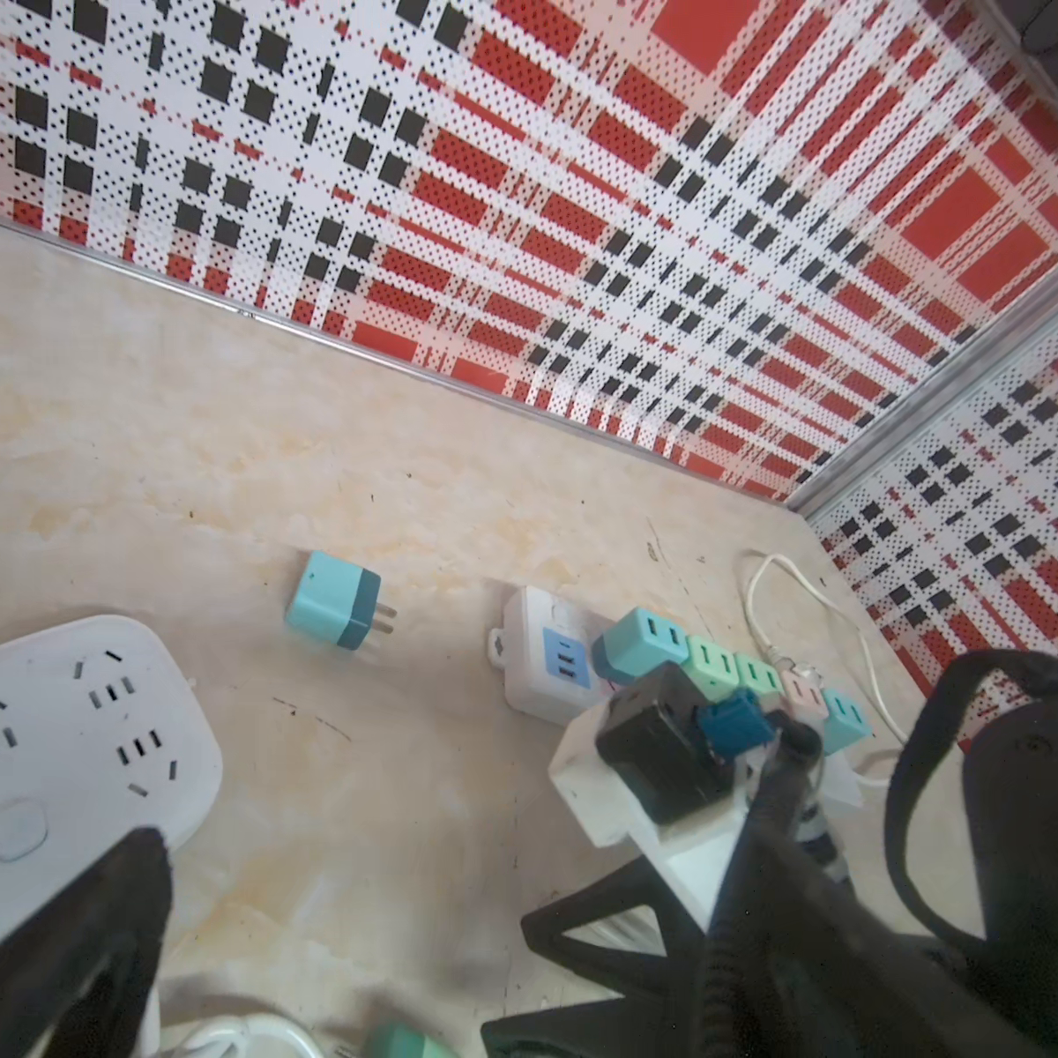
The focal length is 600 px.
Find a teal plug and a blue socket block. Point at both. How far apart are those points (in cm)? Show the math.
Teal plug: at (333, 611), depth: about 32.9 cm
Blue socket block: at (644, 641), depth: about 36.7 cm
Difference across the image: about 18.6 cm
Depth difference = 36.7 - 32.9 = 3.8 cm
Total distance = sqrt(difference across the image^2 + depth difference^2) = sqrt(18.6^2 + 3.8^2) = 19.0 cm
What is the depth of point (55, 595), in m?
0.287
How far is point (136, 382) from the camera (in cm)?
39.6
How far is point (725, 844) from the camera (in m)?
0.166
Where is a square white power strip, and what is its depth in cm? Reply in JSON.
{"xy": [45, 747], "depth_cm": 22.1}
